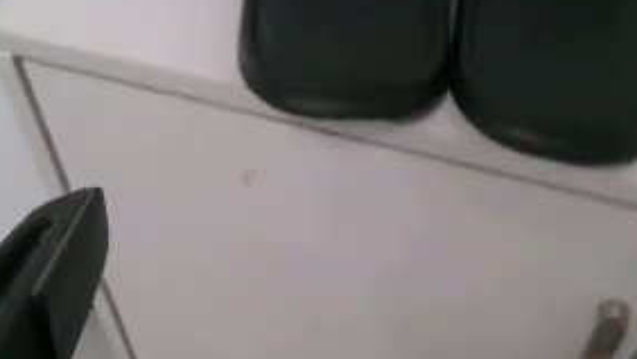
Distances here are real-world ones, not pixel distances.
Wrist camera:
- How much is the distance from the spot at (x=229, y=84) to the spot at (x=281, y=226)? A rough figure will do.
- 8 cm
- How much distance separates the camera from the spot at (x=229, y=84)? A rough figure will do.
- 27 cm
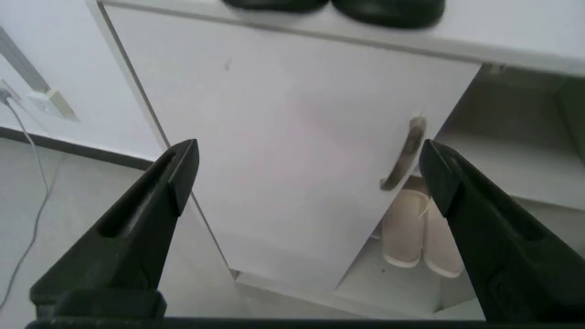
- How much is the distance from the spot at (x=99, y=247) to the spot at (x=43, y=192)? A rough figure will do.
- 124 cm
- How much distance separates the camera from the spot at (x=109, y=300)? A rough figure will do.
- 6 cm
